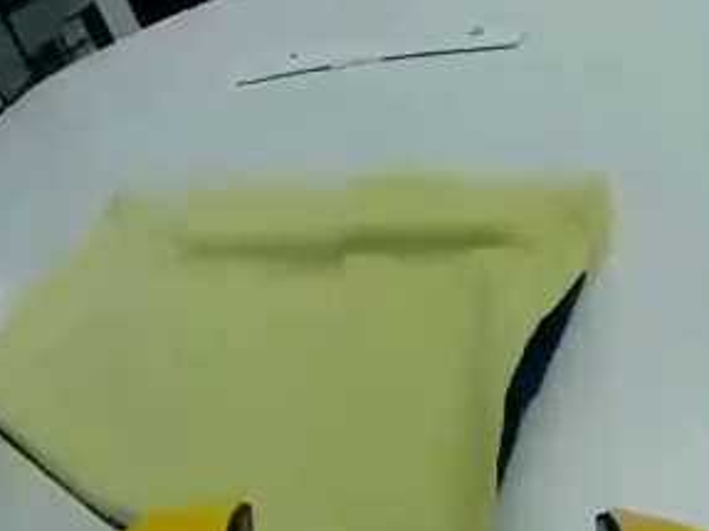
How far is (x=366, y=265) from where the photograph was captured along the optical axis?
24.1 cm

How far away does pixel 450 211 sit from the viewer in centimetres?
24.5

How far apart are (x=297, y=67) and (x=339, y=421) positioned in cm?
41.1

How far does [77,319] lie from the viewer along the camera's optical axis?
1.014 ft

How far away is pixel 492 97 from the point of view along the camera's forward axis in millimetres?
333

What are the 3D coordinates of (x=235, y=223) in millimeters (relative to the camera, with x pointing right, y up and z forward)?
(-73, 26, 314)

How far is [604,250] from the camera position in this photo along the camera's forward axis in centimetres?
20.5

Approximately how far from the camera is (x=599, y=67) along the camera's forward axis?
1.050 ft

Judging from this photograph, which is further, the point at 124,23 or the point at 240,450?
the point at 124,23

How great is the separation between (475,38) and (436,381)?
34.3 centimetres

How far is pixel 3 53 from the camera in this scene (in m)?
4.915

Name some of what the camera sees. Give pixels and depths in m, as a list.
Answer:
- dark underlayer [547, 344]: 0.184 m
- strip [379, 58]: 0.452 m
- garment [312, 354]: 0.219 m

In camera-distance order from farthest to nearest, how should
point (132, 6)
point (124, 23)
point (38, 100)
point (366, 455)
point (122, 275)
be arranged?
point (124, 23)
point (132, 6)
point (38, 100)
point (122, 275)
point (366, 455)

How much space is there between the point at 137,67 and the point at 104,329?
769 mm

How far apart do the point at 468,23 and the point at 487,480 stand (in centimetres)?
42.9

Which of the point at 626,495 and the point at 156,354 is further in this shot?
the point at 156,354

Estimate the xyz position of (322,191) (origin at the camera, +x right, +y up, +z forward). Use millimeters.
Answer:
(-19, 43, 305)

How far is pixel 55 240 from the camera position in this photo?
42.7 cm
